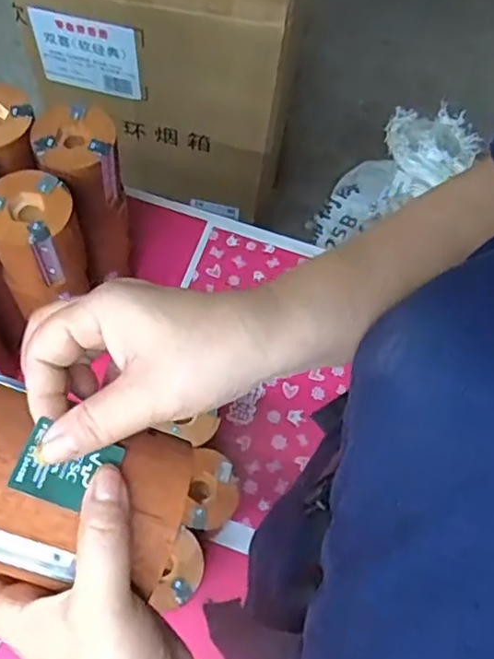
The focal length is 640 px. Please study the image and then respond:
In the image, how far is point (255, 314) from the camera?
0.819 ft

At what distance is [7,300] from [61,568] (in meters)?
0.448

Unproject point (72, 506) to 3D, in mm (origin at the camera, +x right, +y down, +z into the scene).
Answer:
(-71, 71, 258)

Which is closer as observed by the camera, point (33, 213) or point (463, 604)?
point (463, 604)

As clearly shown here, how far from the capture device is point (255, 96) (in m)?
1.032

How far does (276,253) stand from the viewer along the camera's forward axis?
891mm

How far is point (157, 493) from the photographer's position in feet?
0.890

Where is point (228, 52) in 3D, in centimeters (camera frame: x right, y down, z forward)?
(-3.0, -42.7, 95.7)

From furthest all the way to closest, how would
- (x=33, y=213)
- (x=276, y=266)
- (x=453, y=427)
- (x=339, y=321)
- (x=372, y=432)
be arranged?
1. (x=276, y=266)
2. (x=33, y=213)
3. (x=339, y=321)
4. (x=372, y=432)
5. (x=453, y=427)

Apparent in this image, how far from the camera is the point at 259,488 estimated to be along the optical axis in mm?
757

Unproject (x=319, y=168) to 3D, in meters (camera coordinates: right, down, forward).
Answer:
(0.182, -0.415, 1.630)

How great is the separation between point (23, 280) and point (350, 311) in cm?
41.6

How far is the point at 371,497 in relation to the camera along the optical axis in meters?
0.223

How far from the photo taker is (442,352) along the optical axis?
219 millimetres

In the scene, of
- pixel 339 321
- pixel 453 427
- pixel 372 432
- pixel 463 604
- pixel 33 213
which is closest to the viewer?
pixel 463 604

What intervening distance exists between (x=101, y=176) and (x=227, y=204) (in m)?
0.743

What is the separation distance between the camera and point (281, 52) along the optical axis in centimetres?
95.4

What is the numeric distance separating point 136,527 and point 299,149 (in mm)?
1452

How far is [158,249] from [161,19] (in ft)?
1.134

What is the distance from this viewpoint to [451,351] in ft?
0.711

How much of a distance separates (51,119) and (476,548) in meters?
1.157

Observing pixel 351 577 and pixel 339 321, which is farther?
pixel 339 321

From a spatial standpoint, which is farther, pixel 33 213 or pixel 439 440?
pixel 33 213
